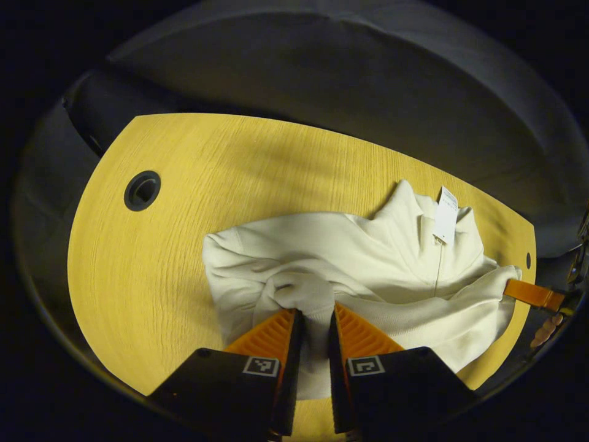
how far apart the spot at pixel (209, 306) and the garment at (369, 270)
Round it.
15 cm.

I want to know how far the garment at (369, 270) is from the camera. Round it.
15 cm.

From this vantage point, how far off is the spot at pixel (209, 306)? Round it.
15 cm.

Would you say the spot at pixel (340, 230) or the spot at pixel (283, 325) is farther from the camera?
The spot at pixel (340, 230).

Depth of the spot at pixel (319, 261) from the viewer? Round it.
14 cm.

